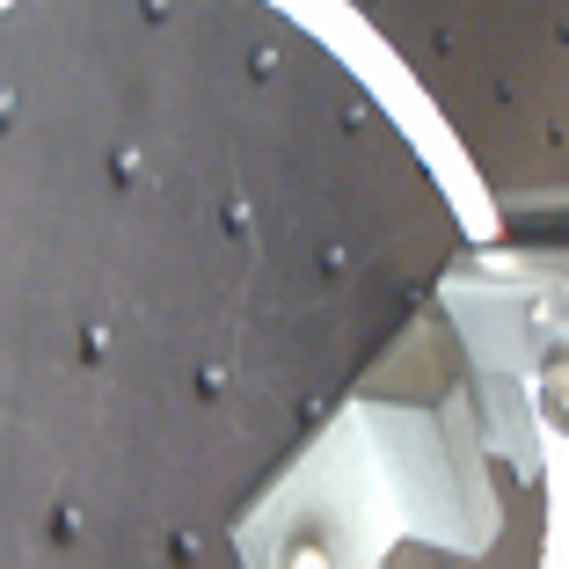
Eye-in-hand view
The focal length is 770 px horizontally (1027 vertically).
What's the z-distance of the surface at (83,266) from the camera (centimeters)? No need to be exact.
about 13 cm
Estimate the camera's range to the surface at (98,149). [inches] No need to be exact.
about 5 in
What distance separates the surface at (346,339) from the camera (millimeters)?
about 167 mm
